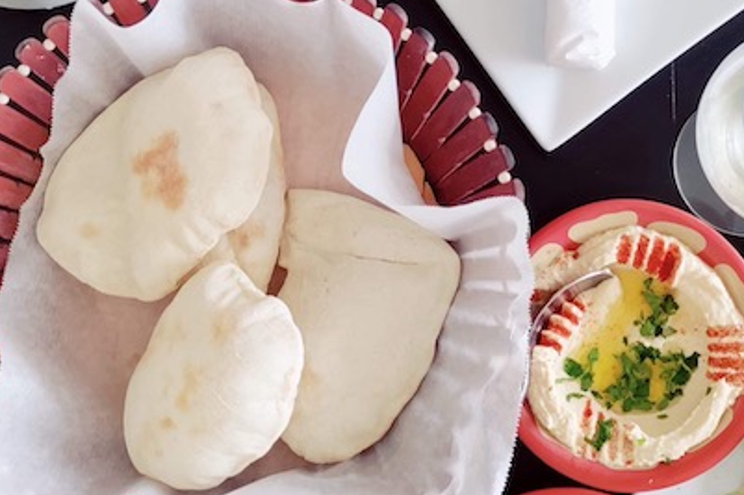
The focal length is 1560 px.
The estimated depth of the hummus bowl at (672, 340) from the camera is 0.802m.
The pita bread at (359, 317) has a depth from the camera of 0.699m.
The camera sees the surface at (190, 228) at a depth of 0.679m.
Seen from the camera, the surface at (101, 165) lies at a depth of 0.691m.
